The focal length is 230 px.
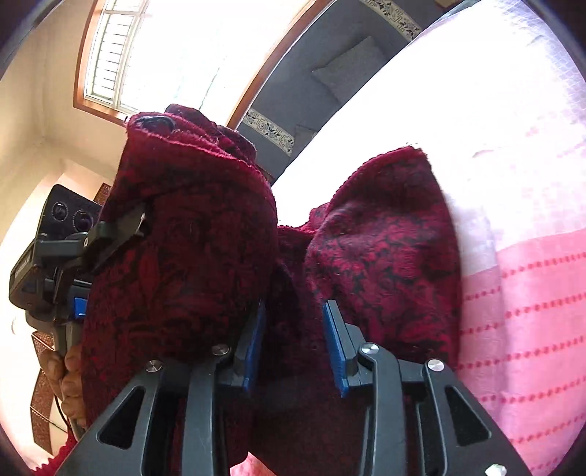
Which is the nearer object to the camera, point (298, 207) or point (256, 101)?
point (298, 207)

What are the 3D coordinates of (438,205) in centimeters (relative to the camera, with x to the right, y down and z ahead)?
(9.1, -2.7, 11.8)

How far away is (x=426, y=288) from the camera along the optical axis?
0.100 m

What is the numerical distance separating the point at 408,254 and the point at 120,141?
245.7 centimetres

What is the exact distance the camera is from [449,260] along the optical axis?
0.102m

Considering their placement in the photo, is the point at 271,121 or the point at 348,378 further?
the point at 271,121

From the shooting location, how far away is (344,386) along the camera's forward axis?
2.66 inches

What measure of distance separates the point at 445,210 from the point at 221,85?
6.239 ft

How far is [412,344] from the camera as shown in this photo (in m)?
0.096

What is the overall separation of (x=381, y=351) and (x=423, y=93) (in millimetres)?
291

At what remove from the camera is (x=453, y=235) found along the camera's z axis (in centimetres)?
10.6

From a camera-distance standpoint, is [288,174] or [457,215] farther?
[288,174]

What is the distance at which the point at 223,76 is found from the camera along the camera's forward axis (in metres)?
1.309

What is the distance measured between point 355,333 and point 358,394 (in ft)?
0.091

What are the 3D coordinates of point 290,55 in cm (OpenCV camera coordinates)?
(-0.7, -103.1, 87.9)

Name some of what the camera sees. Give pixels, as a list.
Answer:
- pink dotted cover (530, 311)

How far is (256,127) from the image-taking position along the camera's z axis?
4.214 ft

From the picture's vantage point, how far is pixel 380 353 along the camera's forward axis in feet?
0.243
